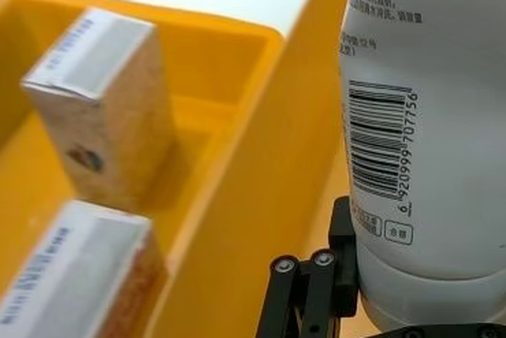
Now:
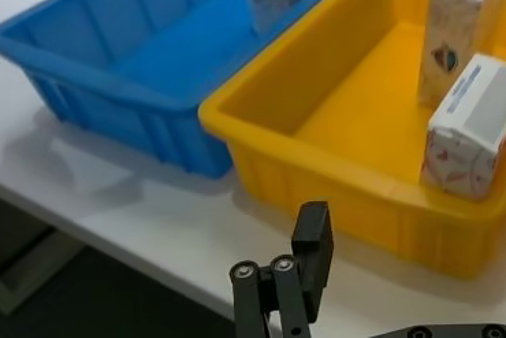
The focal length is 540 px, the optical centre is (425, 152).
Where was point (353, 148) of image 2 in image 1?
out of view
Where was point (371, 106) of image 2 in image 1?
[15, 213]
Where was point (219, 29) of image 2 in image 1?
out of view
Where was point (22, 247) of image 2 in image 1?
out of view
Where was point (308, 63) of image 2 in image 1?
out of view
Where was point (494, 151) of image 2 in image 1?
out of view
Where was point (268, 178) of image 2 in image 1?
out of view
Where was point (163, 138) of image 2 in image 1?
out of view
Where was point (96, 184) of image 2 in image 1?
out of view
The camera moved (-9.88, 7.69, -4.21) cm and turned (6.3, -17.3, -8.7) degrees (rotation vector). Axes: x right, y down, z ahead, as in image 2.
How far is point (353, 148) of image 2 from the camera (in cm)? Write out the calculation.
In image 1: out of view, so can't triangulate
Depth by eye ≈ 36.9 cm
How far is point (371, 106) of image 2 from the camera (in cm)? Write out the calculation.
In image 1: (15, 213)
Lens distortion: too large to triangulate
Depth by eye ≈ 39.7 cm
